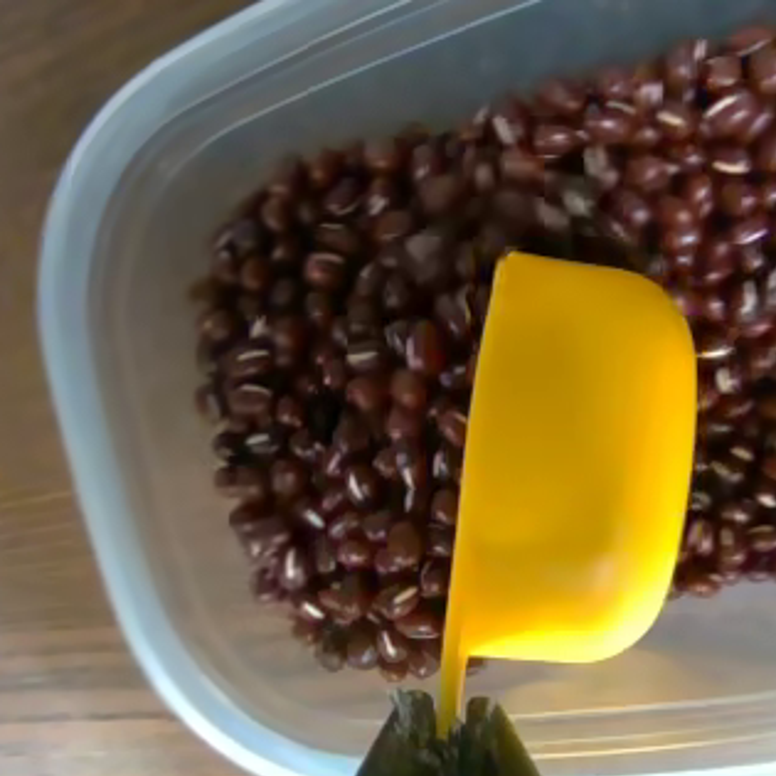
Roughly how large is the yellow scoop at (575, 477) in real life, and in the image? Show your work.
True span ≈ 5.3 cm
Edge pixels: (555, 661), (599, 269)
Span in pixels = sqrt((599 - 555)^2 + (661 - 269)^2) = 394 px
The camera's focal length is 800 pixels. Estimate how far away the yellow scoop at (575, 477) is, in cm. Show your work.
Depth = focal length * true span / span in pixels = 800 * 5.3 / 394 = 10.8 cm
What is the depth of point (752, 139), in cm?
12.4
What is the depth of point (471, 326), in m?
0.133
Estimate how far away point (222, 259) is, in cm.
14.1
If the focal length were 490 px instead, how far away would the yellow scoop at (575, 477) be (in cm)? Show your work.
Depth = focal length * true span / span in pixels = 490 * 5.3 / 394 = 6.6 cm
